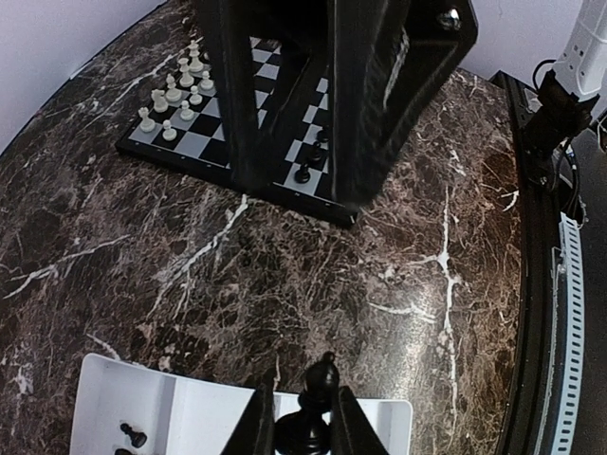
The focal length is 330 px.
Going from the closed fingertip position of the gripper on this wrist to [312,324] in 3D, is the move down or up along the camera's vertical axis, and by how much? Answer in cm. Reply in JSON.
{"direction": "down", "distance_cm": 3.1}

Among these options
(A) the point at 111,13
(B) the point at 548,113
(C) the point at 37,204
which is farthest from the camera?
(A) the point at 111,13

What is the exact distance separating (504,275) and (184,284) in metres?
0.343

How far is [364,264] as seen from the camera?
310 millimetres

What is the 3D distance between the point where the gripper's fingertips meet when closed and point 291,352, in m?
0.181

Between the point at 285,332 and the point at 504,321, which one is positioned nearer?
the point at 285,332

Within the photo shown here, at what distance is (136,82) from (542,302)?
0.615 meters

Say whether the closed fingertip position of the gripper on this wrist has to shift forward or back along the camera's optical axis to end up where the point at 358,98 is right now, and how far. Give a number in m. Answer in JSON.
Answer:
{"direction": "back", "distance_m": 0.025}

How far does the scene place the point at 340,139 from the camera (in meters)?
0.073

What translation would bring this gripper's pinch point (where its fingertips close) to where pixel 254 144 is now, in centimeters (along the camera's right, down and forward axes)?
(-1.6, -8.1, 0.9)

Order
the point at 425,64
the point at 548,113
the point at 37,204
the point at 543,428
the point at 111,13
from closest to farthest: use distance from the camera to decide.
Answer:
the point at 425,64 < the point at 543,428 < the point at 37,204 < the point at 548,113 < the point at 111,13

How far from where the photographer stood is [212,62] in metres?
0.090

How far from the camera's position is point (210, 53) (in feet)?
0.295

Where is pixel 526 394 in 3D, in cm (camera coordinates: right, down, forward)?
(24.7, 17.8, 25.6)

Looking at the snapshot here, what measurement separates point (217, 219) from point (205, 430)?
19.7 cm

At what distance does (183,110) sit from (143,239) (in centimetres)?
15.9

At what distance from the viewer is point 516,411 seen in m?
0.247

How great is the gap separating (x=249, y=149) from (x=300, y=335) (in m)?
0.210

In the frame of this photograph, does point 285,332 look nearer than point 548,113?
Yes

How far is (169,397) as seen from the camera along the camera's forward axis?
0.233 metres

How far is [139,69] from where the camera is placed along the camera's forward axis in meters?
0.419

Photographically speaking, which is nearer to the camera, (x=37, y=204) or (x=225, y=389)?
(x=225, y=389)

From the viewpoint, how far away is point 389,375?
26.3 centimetres

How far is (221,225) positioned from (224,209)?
0.018 m

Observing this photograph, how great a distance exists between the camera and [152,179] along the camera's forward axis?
0.330m

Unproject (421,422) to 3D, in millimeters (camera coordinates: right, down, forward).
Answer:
(114, 175, 244)

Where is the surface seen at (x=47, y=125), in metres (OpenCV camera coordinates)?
(-0.354, -0.147, 0.356)
